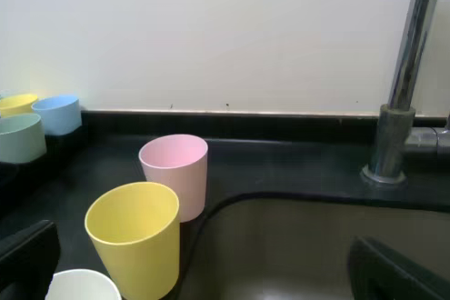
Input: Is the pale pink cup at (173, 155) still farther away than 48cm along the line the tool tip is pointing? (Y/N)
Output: N
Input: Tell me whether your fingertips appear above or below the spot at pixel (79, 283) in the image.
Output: In the image, the fingertips are above the spot at pixel (79, 283).
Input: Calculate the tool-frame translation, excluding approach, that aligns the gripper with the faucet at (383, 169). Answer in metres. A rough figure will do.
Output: Shift 0.22m to the right and 0.13m down.
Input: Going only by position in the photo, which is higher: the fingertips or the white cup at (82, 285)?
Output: The fingertips are higher in the photo.
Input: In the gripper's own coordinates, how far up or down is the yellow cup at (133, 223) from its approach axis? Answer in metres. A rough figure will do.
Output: It's 0.12m down.
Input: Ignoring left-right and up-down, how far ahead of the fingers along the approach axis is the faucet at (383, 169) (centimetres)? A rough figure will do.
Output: About 24cm along the axis.
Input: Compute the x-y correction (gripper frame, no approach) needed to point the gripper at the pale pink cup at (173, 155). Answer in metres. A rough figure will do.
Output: Move 0.04m to the left and 0.11m down.
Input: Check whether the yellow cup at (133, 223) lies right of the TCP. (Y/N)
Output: N
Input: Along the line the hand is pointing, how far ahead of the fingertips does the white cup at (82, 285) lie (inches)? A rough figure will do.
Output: About 4in, forward only.
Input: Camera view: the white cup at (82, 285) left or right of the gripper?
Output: Left for the white cup at (82, 285).
